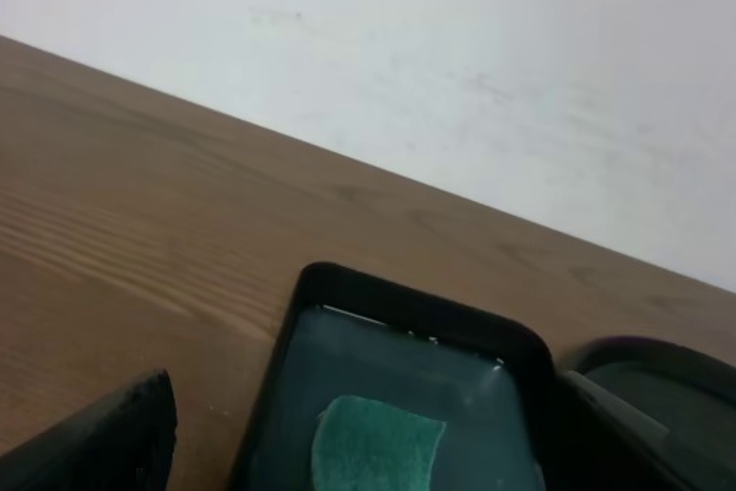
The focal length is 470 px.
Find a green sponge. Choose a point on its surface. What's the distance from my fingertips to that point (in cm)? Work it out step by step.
Where the fingertips would meet: pixel (358, 397), depth ~ 9.5 cm
Green sponge: pixel (374, 449), depth ~ 24.1 cm
Forward = object depth - fingertip depth = 24.1 - 9.5 = 14.6 cm
Right of the fingertips ~ 0.7 cm
Down from the fingertips ~ 7.9 cm
Total distance = sqrt(forward**2 + right**2 + down**2) = sqrt(14.6**2 + 0.7**2 + 7.9**2) = 16.6 cm
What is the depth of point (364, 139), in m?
0.60
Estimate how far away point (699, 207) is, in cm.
59.8
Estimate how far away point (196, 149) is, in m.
0.51
